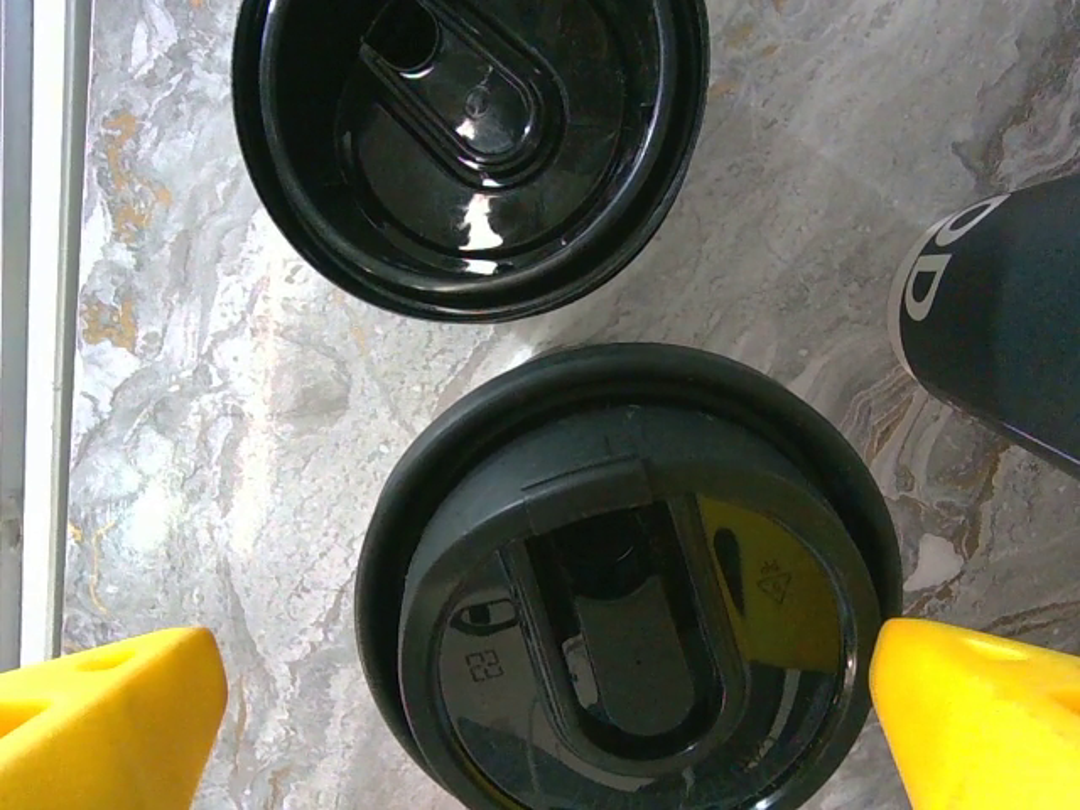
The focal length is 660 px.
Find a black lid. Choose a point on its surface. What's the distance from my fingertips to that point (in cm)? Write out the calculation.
Where the fingertips would meet: at (549, 655), depth ≈ 9.3 cm
Black lid: at (466, 161), depth ≈ 13.7 cm
Ahead = object depth - fingertip depth = 13.7 - 9.3 = 4.4 cm
Right of the fingertips ≈ -1.7 cm
Down from the fingertips ≈ -8.6 cm
Distance = sqrt(ahead^2 + right^2 + down^2) = sqrt(4.4^2 + (-1.7)^2 + (-8.6)^2) = 9.8 cm
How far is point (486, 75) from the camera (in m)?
0.134
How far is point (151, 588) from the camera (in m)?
0.225
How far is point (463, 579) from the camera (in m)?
0.088
